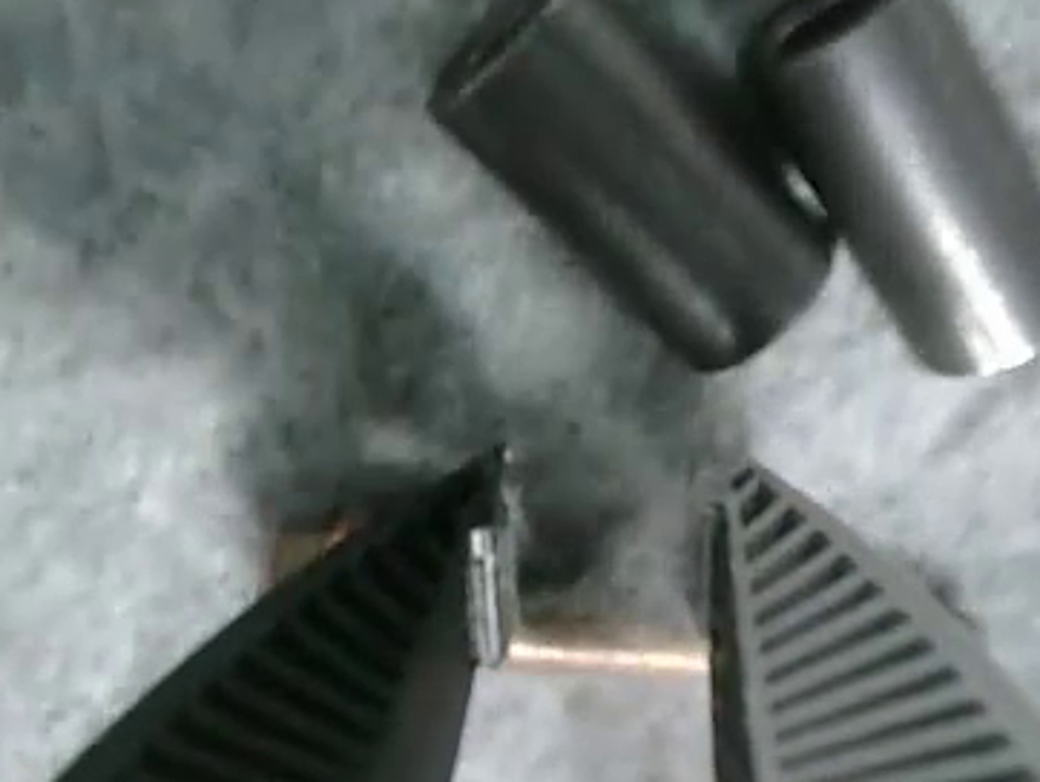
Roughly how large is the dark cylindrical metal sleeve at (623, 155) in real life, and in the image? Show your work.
Real size: about 3.8 cm
Edge pixels: (486, 18), (789, 321)
Apparent size = sqrt((789 - 486)^2 + (321 - 18)^2) = 429 px
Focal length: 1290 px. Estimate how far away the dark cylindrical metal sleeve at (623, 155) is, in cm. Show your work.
Depth = focal length * real size / apparent size = 1290 * 3.8 / 429 = 11.4 cm
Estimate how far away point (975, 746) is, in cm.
8.6
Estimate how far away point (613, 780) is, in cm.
14.4
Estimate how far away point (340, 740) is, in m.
0.095
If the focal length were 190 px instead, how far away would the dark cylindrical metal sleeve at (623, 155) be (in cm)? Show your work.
Depth = focal length * real size / apparent size = 190 * 3.8 / 429 = 1.7 cm
